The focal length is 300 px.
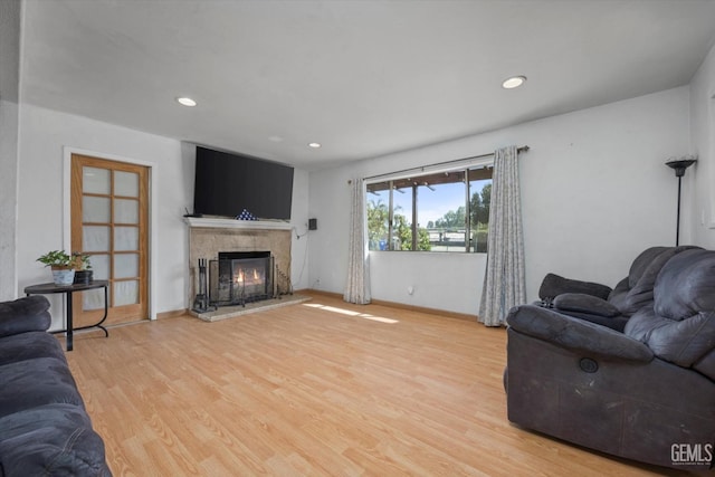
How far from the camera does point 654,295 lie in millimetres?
1804

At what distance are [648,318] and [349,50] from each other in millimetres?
2511

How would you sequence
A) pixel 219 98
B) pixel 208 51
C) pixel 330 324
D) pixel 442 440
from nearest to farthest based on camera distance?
pixel 442 440 < pixel 208 51 < pixel 219 98 < pixel 330 324

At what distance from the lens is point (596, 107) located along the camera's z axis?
316 centimetres

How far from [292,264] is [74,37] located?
433cm

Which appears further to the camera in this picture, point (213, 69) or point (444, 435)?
point (213, 69)

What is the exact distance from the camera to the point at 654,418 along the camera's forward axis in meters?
1.36

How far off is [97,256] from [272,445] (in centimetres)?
353

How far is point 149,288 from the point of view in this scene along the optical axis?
4027mm

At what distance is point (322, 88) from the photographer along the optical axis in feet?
9.09

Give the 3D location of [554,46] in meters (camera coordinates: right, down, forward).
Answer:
(1.43, -1.39, 2.16)

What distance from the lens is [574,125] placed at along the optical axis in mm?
3289

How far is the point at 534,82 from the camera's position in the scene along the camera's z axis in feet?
8.70

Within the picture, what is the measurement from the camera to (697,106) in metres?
2.51

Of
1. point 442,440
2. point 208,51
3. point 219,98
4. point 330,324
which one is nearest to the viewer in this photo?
point 442,440

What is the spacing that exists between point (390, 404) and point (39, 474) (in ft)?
5.61

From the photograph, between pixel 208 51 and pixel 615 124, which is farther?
pixel 615 124

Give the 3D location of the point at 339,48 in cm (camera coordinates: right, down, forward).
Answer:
(-13, -139, 219)

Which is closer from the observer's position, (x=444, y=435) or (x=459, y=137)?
(x=444, y=435)

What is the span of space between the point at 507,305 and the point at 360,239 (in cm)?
248

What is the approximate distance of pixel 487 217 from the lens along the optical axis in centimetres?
397

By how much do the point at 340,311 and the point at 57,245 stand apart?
11.5ft

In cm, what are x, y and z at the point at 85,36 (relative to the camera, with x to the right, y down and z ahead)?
(-186, -138, 205)
